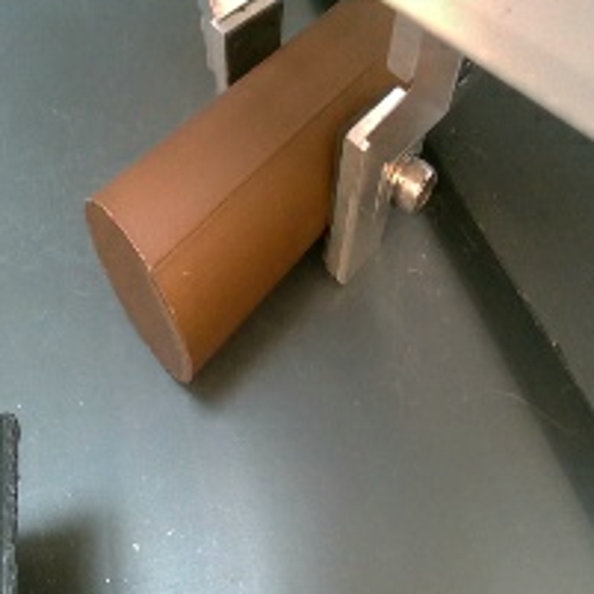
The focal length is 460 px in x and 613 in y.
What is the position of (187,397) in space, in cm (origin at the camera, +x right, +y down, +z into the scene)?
(-2.9, 2.0, 12.1)

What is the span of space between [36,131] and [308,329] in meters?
0.120

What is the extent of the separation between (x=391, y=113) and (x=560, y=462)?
0.251 ft

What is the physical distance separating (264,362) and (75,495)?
0.053m

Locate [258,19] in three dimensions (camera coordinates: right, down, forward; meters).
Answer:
(-0.012, -0.065, 0.143)

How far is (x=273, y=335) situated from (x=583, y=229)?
8.2cm

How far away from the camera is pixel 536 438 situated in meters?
0.120

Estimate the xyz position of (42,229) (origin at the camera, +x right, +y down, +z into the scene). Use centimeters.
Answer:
(-8.3, -1.7, 14.5)

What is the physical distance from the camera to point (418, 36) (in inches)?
4.29

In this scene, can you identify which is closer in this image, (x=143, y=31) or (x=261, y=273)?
(x=261, y=273)

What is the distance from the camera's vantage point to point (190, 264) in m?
0.105

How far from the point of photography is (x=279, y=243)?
12.2 cm

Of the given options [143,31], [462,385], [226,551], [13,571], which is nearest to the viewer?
[13,571]

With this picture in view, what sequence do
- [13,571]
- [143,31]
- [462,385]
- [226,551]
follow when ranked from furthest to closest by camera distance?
[143,31]
[462,385]
[226,551]
[13,571]

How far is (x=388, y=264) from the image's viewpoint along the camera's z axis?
14.4cm

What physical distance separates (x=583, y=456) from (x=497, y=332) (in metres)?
0.031

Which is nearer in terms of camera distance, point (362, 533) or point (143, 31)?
point (362, 533)

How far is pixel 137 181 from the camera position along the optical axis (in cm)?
10.9

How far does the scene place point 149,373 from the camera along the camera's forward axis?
12.3cm

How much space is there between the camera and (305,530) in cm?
10.7

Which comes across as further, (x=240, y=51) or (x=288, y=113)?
(x=240, y=51)

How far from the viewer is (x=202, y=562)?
0.102 metres

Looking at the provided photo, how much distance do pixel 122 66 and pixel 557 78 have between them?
0.172m
